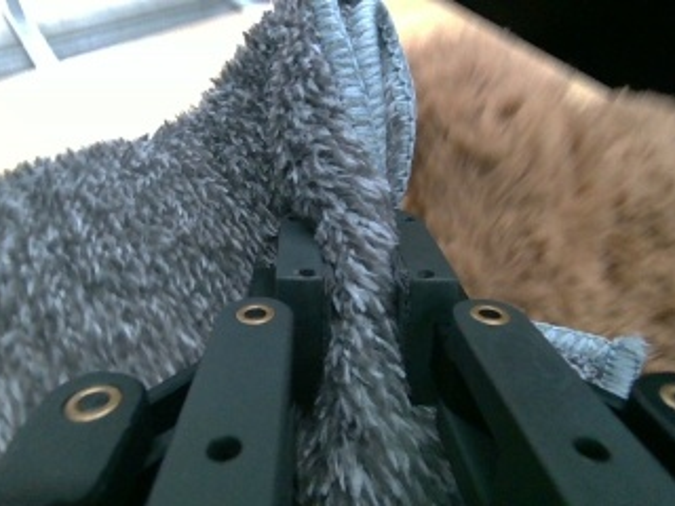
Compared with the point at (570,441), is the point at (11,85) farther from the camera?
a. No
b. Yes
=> b. Yes
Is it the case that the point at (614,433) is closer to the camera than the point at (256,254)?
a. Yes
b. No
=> a. Yes
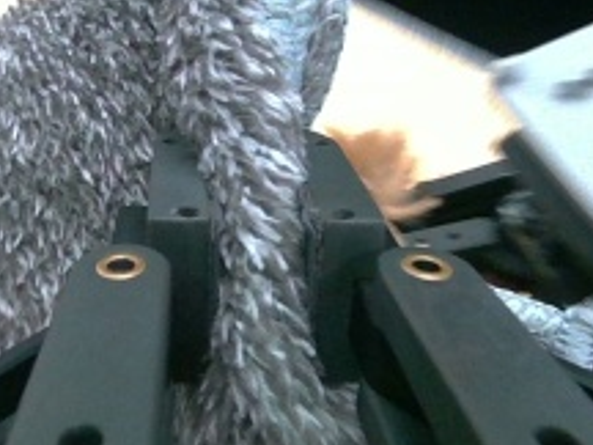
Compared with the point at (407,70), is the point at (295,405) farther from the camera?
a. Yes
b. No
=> b. No
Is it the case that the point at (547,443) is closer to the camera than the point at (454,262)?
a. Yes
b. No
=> a. Yes
